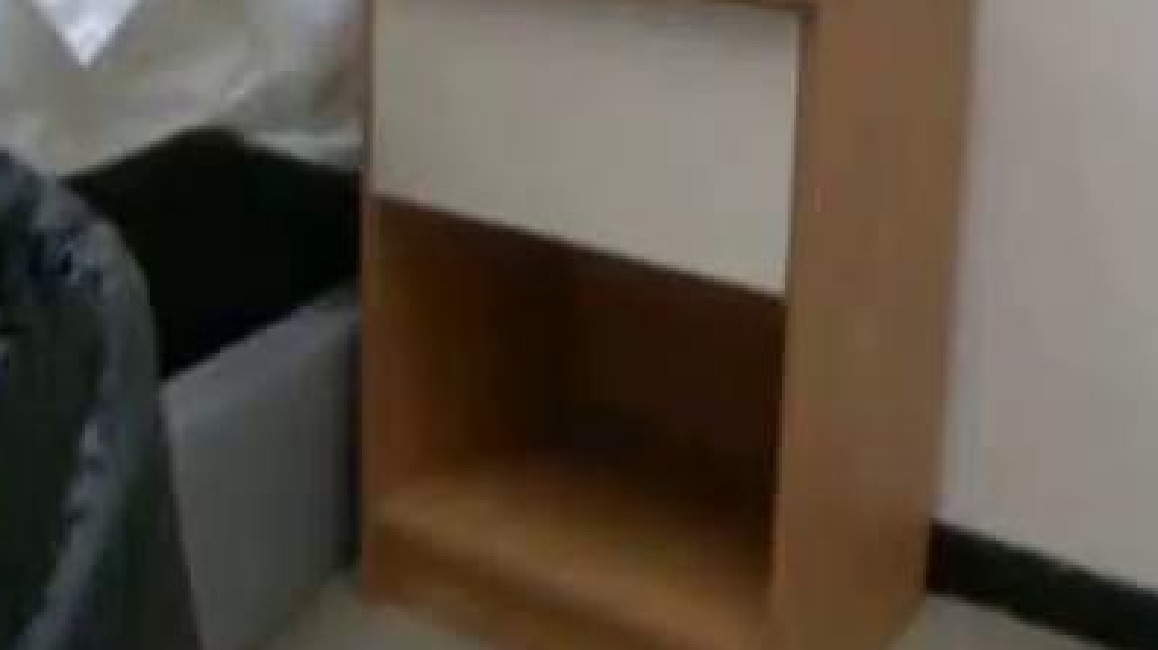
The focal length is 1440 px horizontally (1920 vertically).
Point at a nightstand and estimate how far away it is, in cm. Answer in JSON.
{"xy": [665, 172], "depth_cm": 101.5}
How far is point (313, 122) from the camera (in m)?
1.19
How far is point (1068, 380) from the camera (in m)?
1.22
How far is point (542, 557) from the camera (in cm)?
117.2
